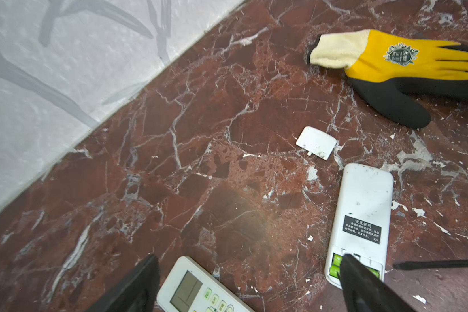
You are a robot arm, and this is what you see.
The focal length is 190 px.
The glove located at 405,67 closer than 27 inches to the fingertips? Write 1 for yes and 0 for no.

1

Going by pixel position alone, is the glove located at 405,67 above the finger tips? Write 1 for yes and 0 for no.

1

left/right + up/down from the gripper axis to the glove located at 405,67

right: 8.6 inches, then up: 2.9 inches

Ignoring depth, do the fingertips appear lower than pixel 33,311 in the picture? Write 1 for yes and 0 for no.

0

